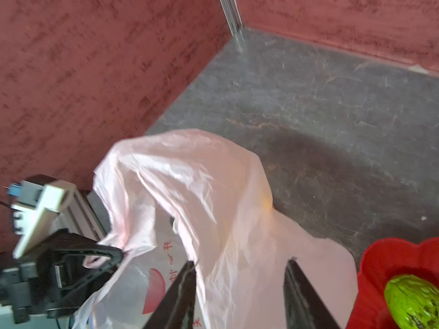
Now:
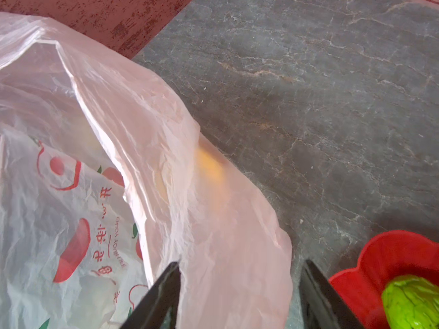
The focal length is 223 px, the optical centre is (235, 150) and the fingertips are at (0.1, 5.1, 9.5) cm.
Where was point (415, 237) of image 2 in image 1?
[400, 242]
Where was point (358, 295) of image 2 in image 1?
[364, 296]
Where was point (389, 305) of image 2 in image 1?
[389, 300]
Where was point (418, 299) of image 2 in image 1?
[409, 289]
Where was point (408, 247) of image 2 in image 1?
[396, 251]
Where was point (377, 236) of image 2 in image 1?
[371, 245]
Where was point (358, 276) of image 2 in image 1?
[362, 280]
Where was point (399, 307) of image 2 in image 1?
[396, 299]
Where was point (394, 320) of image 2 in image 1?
[394, 310]
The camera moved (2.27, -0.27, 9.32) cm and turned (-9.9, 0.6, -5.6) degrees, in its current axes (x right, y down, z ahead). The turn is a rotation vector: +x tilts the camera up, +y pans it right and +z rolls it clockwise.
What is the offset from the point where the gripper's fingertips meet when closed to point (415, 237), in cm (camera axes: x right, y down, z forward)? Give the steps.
Match in image 1: (400, 242)
Lens distortion: small
Corrected for the turn = (400, 242) rotated by (9.9, -0.6, 5.6) degrees = (380, 213)
Shift in x = 380 - 415 = -35 px
Pixels from centre = 380 - 235 = 145 px
Depth = (focal length * move right - pixels from centre * move ahead) / shift = (223 * 2.27 - 145 * 9.32) / (-35) = (506.21 - 1351.4) / (-35) = -845.19 / (-35) = 24.1 cm
Right of the camera ~ 19.5 cm
Down from the camera ~ 8.8 cm
From the fingertips = (right, down, depth) - fingertips = (19.5, 8.8, 24.1) - (0.1, 5.1, 9.5) = (19.4, 3.7, 14.6) cm
Would the fingertips close on that exact spot? no
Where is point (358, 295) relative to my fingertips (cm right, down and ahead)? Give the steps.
Match in image 1: (364, 296)
Lens distortion: small
Corrected for the turn = (364, 296) rotated by (9.9, -0.6, 5.6) degrees = (338, 256)
Shift in y = 256 - 295 = -39 px
Pixels from centre = 256 - 150 = 106 px
Depth = (focal length * move down - pixels from centre * move ahead) / shift = (223 * (-0.27) - 106 * 9.32) / (-39) = (-60.21 - 987.92) / (-39) = -1048.13 / (-39) = 26.9 cm
Right of the camera ~ 14.8 cm
Down from the camera ~ 16.3 cm
From the fingertips = (right, down, depth) - fingertips = (14.8, 16.3, 26.9) - (0.1, 5.1, 9.5) = (14.7, 11.2, 17.4) cm
Would the fingertips close on that exact spot? no
